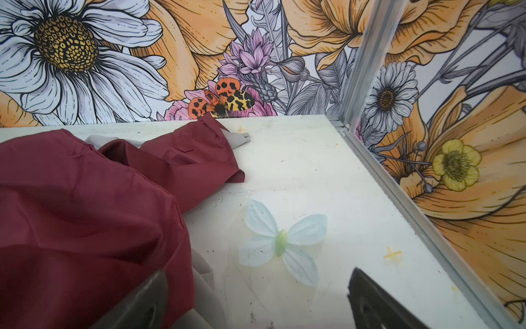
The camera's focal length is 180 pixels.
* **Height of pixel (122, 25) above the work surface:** 15.2 cm
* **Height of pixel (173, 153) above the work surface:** 2.7 cm
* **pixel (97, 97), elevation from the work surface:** 3.8 cm
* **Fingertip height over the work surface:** 9.6 cm
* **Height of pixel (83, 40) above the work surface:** 13.3 cm
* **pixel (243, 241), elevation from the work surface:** 0.0 cm
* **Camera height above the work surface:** 19.7 cm
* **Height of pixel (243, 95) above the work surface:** 3.4 cm
